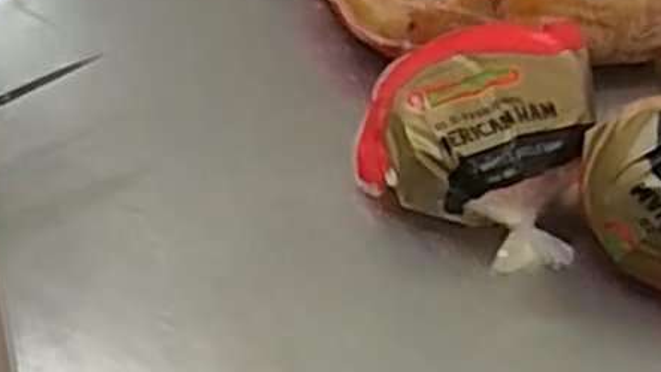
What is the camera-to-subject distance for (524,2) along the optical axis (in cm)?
68.4

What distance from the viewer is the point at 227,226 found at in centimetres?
64.8

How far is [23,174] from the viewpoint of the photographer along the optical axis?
0.650 meters

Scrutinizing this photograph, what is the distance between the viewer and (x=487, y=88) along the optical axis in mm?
619

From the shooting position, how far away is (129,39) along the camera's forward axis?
71.9cm

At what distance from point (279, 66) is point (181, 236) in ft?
0.523

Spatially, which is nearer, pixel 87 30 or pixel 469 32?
pixel 469 32

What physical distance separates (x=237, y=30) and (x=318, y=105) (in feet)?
0.289

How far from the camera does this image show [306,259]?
649mm

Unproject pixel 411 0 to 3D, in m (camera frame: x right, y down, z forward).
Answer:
(0.055, -0.126, 0.663)

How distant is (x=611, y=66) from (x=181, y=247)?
338mm

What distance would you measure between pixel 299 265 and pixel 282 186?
6.0 cm

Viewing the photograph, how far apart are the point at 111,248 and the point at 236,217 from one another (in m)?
0.087

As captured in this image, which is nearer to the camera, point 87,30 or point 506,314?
point 506,314

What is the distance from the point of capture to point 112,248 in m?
0.620

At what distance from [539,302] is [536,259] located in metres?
0.061

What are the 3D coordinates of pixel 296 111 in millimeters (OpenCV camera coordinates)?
(-25, -54, 705)

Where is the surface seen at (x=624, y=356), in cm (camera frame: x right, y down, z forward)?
(17.9, 10.3, 61.7)

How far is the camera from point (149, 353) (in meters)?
0.588

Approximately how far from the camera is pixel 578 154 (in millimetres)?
623
